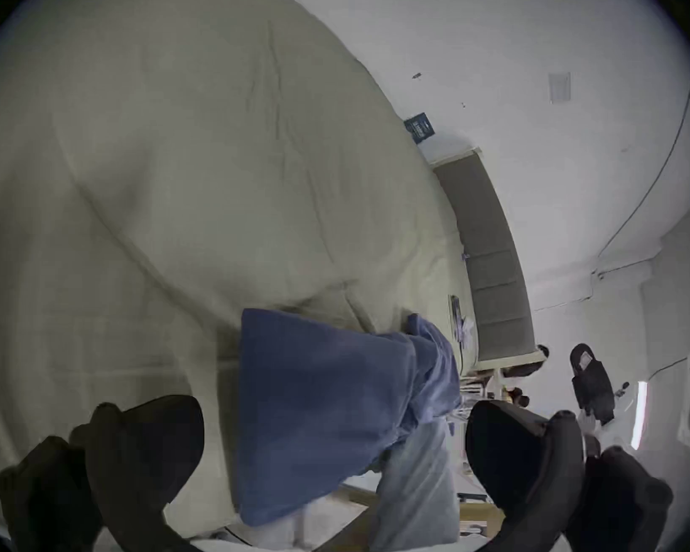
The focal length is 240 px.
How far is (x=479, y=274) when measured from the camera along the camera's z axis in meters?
1.02

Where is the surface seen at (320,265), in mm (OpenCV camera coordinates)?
(-20, -9, 193)

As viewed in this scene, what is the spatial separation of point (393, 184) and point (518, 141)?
4.564 feet

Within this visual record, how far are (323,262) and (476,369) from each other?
1044 mm

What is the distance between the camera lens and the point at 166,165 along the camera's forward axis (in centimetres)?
9.7

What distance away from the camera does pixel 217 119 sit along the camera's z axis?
0.422 feet

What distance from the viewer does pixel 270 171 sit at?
165mm

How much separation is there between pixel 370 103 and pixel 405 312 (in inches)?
20.80

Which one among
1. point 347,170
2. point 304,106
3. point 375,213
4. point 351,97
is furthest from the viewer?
point 351,97

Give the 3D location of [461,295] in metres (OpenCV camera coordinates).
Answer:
(0.460, 0.072, 0.874)

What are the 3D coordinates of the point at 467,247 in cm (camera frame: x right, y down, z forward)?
(60.2, -14.6, 107.7)

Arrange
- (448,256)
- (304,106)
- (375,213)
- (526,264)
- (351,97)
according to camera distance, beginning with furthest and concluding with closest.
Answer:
(526,264) > (448,256) > (351,97) > (375,213) > (304,106)

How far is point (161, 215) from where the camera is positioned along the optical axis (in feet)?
0.30

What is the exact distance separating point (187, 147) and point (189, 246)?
2.48 inches

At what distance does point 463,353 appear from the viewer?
2.529ft

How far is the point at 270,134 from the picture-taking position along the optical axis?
17.2cm

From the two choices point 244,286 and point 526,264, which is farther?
point 526,264

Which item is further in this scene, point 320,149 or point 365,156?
point 365,156

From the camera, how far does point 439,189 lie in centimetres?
110.1

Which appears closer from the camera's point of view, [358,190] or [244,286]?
[244,286]

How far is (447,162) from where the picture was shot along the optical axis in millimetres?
1263

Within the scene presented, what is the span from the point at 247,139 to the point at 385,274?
0.22m

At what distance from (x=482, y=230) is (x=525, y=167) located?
35.74 inches
